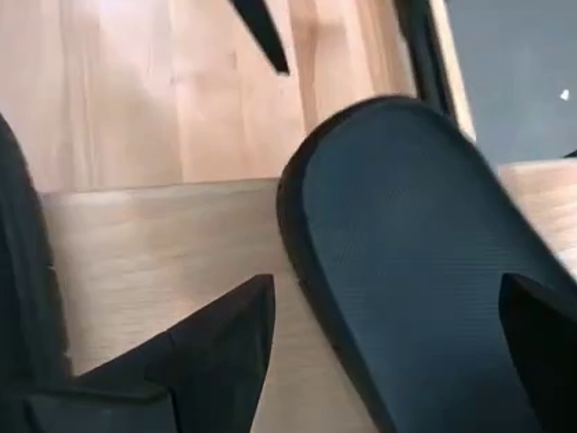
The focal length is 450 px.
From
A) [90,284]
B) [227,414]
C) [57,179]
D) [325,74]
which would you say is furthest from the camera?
[325,74]

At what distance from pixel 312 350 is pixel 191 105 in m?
0.220

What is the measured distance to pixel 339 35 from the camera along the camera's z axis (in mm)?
353

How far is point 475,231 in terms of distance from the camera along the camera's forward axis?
160mm

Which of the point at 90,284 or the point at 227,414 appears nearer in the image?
the point at 227,414

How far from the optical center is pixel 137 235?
0.152 m

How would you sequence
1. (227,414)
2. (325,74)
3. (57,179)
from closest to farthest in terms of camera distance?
(227,414) → (57,179) → (325,74)

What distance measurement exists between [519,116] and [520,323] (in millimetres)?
1572

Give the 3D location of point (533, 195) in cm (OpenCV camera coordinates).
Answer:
(10.6, -0.9, 18.2)

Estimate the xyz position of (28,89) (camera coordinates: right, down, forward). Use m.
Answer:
(-0.162, -0.080, 0.306)

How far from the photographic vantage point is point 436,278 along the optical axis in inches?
6.05

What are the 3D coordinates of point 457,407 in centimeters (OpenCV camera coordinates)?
(5.6, 6.4, 14.3)

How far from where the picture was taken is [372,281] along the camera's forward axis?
0.149m

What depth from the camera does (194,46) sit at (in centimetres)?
33.1

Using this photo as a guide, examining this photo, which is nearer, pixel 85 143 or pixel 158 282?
pixel 158 282

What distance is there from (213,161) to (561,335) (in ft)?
0.869

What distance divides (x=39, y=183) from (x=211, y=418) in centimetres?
26.8

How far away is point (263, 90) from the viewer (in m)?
0.332

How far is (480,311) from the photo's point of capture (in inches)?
6.01

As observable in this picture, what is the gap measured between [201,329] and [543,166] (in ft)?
0.568

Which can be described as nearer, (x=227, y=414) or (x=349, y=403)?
(x=227, y=414)

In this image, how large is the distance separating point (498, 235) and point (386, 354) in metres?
0.063

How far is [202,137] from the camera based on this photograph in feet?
1.038
